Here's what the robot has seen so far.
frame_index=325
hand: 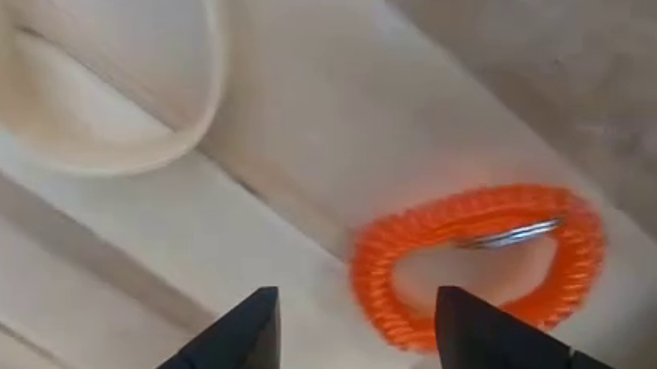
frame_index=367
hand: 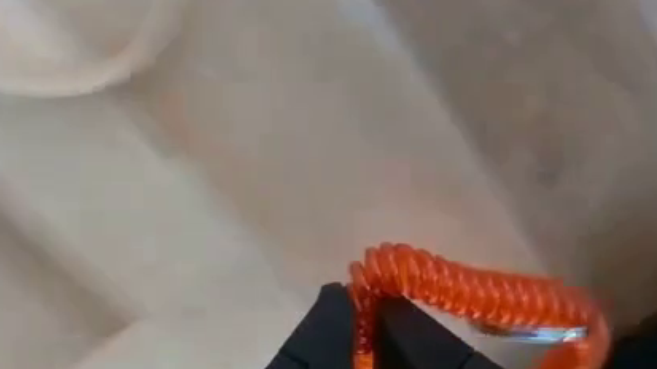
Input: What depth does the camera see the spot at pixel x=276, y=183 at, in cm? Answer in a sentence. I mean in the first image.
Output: Looking through the camera, the spot at pixel x=276, y=183 is about 12.4 centimeters away.
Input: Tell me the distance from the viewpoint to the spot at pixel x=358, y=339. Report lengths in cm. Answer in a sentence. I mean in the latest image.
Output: From the lens, the spot at pixel x=358, y=339 is about 9.1 centimeters away.
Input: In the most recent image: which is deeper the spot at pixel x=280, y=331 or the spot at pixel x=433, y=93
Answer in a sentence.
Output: Ranking the spot at pixel x=280, y=331 and the spot at pixel x=433, y=93 by depth, the farther comes out as the spot at pixel x=280, y=331.
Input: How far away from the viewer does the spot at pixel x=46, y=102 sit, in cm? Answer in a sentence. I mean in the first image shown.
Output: From the look of it, the spot at pixel x=46, y=102 is 12.1 centimeters from the camera.
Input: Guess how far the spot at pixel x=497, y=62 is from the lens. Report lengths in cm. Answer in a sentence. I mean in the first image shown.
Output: The camera depth at the spot at pixel x=497, y=62 is 11.1 centimeters.
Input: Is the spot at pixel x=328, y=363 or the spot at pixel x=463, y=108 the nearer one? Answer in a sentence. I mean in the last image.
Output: Of the spot at pixel x=328, y=363 and the spot at pixel x=463, y=108, the one in front from the camera's view is the spot at pixel x=328, y=363.
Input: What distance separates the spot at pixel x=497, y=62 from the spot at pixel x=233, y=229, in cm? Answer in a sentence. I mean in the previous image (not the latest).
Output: The spot at pixel x=497, y=62 and the spot at pixel x=233, y=229 are 7.3 centimeters apart.
